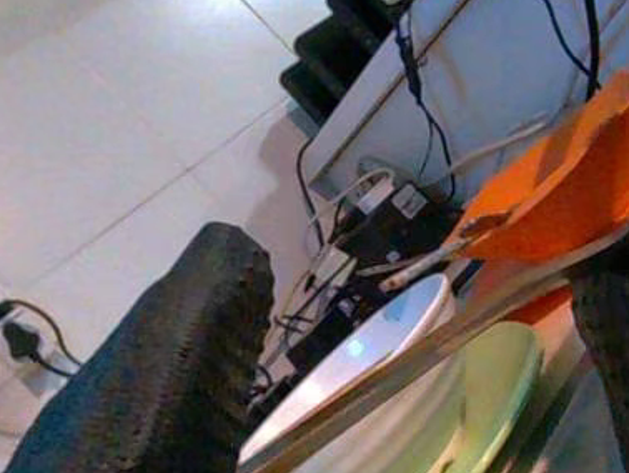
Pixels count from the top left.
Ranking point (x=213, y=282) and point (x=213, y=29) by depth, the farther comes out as point (x=213, y=29).
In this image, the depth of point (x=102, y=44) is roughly 98.1 cm.
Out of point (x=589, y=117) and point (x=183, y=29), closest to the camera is point (x=589, y=117).
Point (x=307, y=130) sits 102.8 cm from the camera.
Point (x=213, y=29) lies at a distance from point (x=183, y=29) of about 4.5 cm.
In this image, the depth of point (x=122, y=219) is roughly 91.7 cm.
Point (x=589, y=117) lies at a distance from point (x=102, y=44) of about 74.3 cm.
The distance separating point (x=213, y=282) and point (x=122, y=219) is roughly 86.6 cm.
